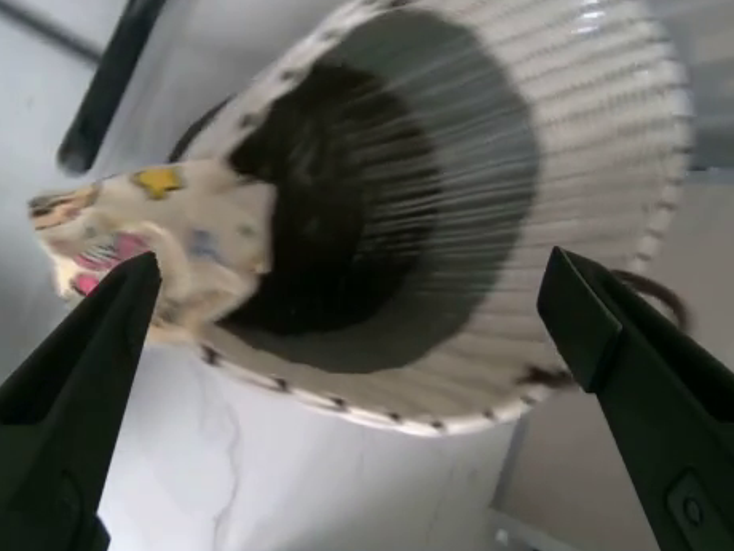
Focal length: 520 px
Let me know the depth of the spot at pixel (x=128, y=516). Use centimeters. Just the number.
65.3
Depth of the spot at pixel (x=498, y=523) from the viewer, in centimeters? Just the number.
108.5
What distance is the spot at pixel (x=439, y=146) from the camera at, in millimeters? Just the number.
720
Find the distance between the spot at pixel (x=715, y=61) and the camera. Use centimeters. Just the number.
117.5
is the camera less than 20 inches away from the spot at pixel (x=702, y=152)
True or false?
False.
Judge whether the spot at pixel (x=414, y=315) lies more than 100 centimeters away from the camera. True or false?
False.
